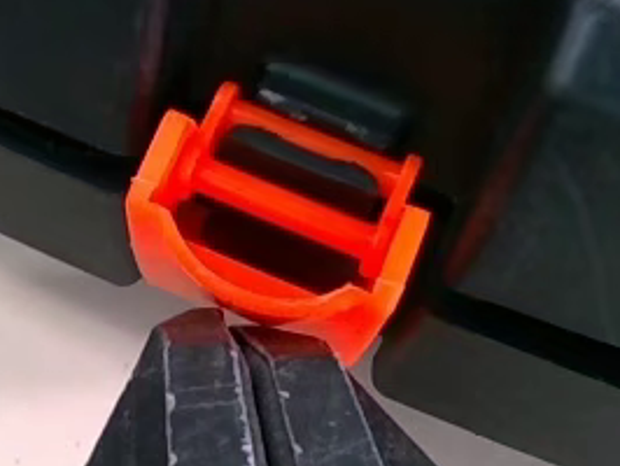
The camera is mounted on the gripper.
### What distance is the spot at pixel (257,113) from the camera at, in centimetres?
9.5 centimetres.

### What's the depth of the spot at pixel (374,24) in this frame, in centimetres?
9.2 centimetres.

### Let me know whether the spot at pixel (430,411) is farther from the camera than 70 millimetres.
Yes.

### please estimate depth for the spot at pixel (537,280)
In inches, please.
3.8 inches.

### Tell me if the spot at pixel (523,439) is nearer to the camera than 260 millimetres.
Yes.

